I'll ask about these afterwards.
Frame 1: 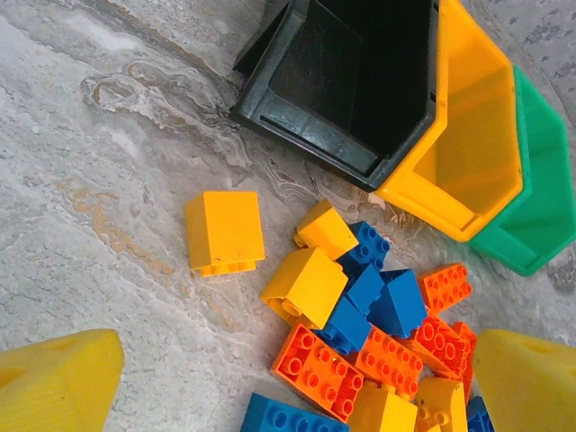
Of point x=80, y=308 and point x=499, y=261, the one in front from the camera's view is point x=80, y=308.
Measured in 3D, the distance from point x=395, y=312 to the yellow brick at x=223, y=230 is 13.7 cm.
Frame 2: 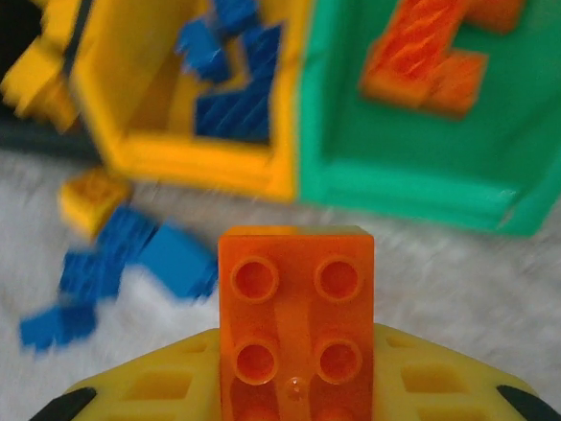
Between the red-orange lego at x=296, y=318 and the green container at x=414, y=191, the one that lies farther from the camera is the green container.
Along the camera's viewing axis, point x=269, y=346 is 6.8 cm out.
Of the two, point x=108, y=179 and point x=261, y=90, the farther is point x=108, y=179.
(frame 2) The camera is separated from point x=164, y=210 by 26.3 cm.
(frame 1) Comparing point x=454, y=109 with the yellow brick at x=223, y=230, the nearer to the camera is the yellow brick at x=223, y=230.
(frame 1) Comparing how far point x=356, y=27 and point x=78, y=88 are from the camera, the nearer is point x=78, y=88.
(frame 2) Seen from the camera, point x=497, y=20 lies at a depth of 21.1 cm.
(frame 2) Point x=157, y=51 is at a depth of 24.4 cm.
